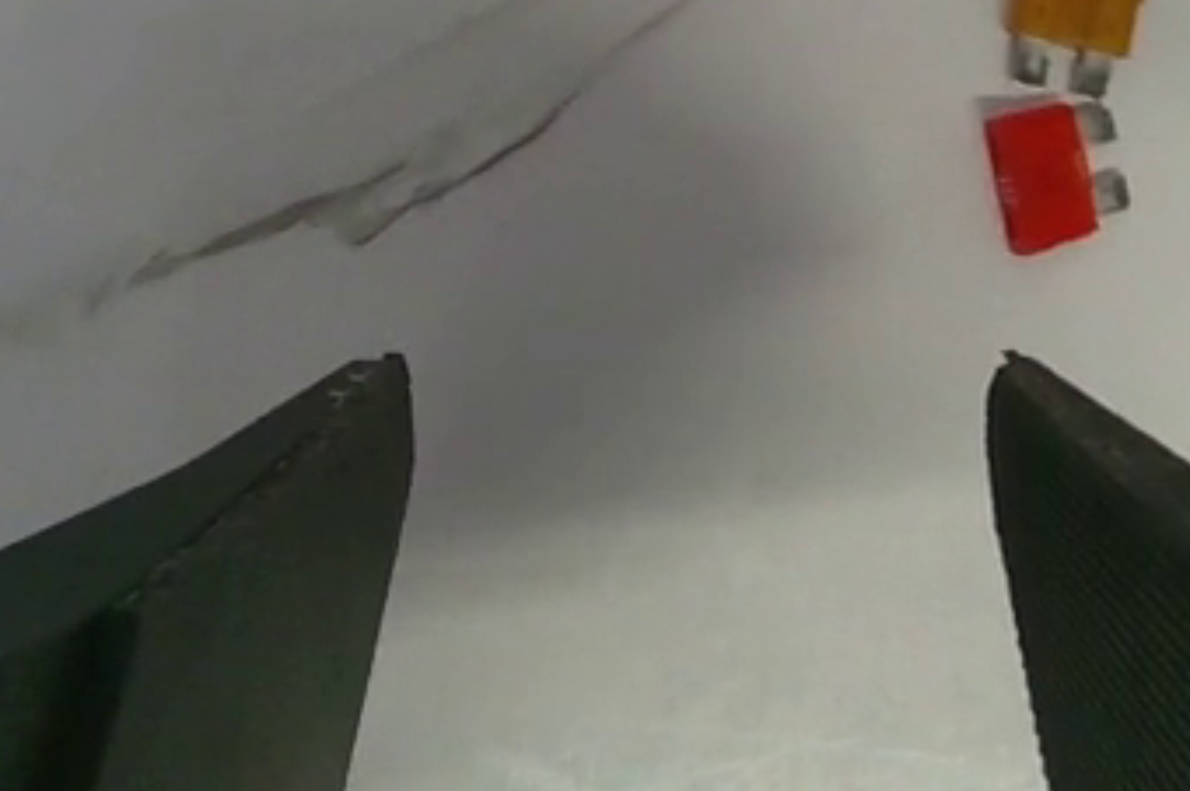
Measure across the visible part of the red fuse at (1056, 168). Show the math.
True size ≈ 1.9 cm
Opposite edges: (1042, 103), (1072, 240)
Size in the image = √((1072 − 1042)² + (240 − 103)²) = 140 px
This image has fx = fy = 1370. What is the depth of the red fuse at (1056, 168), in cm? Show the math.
Distance from the camera = focal length × true size ÷ size in the image = 1370 × 1.9 ÷ 140 = 18.6 cm
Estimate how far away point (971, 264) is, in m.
0.184
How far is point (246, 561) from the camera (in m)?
0.099
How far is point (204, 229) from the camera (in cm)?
15.9
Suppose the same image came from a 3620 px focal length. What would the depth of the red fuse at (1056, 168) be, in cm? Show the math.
Distance from the camera = focal length × true size ÷ size in the image = 3620 × 1.9 ÷ 140 = 49.1 cm
